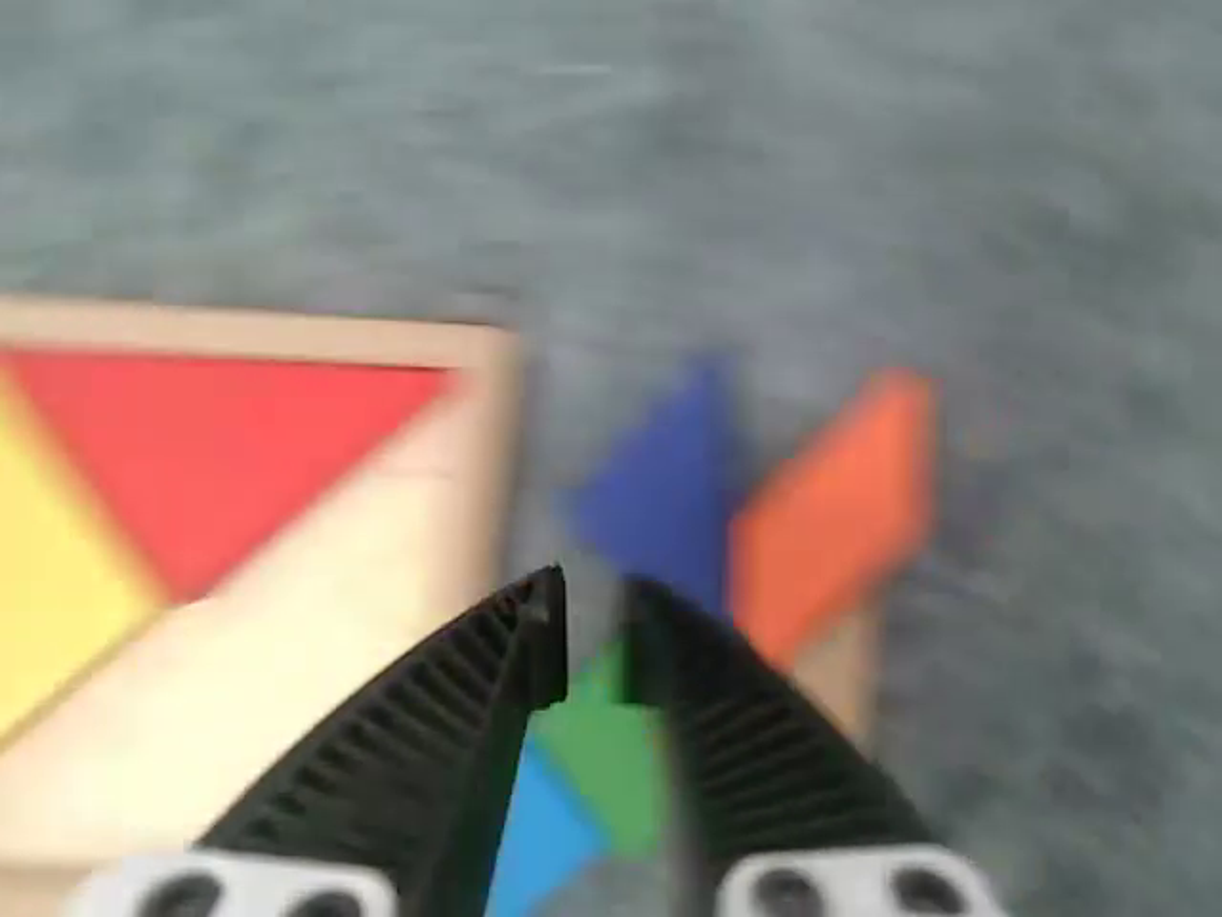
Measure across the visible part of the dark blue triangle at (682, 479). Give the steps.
Physical span ≈ 3.0 cm
Edge pixels: (599, 466), (737, 488)
Apparent span = √((737 − 599)² + (488 − 466)²) = 140 px
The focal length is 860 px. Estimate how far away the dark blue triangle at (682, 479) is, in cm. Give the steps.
Depth = focal length × physical span / apparent span = 860 × 3.0 / 140 = 18.4 cm
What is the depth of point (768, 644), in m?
0.17
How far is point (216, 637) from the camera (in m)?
0.18
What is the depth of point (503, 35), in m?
0.20
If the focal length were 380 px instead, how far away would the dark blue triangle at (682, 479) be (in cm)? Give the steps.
Depth = focal length × physical span / apparent span = 380 × 3.0 / 140 = 8.1 cm
